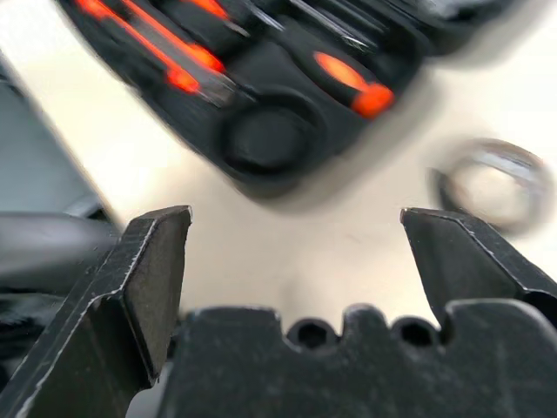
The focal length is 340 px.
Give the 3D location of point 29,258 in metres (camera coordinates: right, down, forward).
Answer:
(-0.238, 0.050, 0.333)

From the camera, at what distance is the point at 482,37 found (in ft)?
0.687

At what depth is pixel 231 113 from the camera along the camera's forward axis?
18.9 centimetres

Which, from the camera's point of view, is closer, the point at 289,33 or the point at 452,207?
the point at 452,207

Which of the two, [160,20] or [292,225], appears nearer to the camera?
[292,225]

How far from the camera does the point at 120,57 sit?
0.671ft

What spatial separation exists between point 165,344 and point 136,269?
0.069ft

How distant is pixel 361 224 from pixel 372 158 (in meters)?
0.039

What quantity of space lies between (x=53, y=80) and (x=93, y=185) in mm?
86

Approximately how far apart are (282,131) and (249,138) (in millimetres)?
18

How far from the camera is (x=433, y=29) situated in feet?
0.653

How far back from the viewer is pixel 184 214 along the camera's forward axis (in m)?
0.101

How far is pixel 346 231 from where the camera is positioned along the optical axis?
6.89 inches

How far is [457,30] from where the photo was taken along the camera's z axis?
199 mm

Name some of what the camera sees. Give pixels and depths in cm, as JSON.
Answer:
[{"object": "tape roll", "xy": [491, 182], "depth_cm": 17.4}]

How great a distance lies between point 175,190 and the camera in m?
0.191

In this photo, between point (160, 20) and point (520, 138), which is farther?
point (160, 20)

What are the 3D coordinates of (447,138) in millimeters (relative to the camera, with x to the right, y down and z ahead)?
(93, -37, 187)
